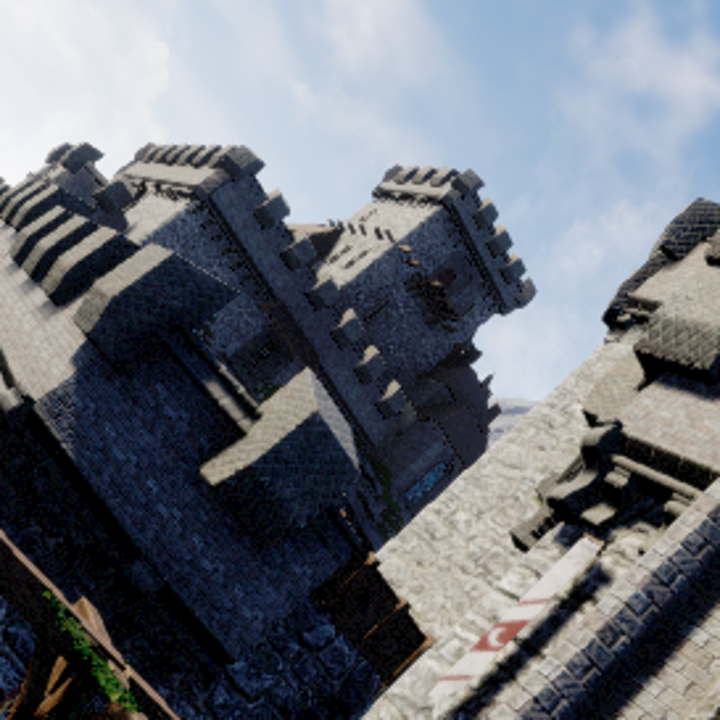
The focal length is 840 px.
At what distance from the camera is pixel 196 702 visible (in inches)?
550

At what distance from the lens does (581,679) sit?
9513 mm

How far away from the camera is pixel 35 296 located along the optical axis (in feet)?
58.2

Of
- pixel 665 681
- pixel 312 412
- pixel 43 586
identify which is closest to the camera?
pixel 43 586

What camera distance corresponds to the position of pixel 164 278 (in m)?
12.9

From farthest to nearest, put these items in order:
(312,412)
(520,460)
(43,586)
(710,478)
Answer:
(520,460), (312,412), (710,478), (43,586)

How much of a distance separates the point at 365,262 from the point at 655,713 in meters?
51.2

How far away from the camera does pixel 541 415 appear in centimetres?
1947

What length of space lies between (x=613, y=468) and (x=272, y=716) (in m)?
7.34

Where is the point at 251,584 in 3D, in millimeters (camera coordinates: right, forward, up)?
(-1642, 12779, -3280)

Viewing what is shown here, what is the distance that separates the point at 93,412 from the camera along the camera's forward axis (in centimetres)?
1272

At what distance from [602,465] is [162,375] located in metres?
6.58

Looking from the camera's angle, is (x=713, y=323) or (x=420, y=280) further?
(x=420, y=280)

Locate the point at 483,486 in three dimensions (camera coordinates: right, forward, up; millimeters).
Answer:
(2632, 18594, -2648)

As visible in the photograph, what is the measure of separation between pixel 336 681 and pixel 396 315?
46479 millimetres

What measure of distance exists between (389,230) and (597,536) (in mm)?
49064

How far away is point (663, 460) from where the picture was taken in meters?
11.3

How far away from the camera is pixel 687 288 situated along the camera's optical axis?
1293 cm

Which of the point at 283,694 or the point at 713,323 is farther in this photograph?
the point at 283,694

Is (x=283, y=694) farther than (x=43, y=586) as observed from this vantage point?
Yes

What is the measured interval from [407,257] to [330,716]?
47162mm

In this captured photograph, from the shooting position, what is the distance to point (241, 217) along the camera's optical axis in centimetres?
4711

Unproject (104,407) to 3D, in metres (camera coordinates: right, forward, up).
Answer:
(-3.91, 12.75, -0.67)
